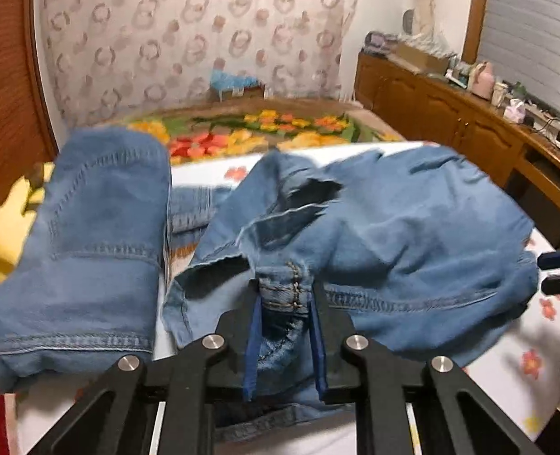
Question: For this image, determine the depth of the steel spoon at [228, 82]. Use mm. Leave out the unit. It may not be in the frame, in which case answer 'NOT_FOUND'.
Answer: NOT_FOUND

Question: how far is the spot at [515, 157] from the spot at [115, 256] in real life
Use mm. Leave out the unit.
Answer: 1486

Question: Point to a flowered blanket, then give the depth in mm. It may not be in the frame, in which case answer 'NOT_FOUND'.
Answer: [275, 126], 1106 mm

Question: Less than 600 mm from the camera: is that where the wooden cabinet at [470, 122] is? It may not be in the frame, in which case answer 'NOT_FOUND'.
Answer: no

Question: closer one? the spot at [363, 180] / the spot at [200, 10]
Answer: spot at [363, 180]

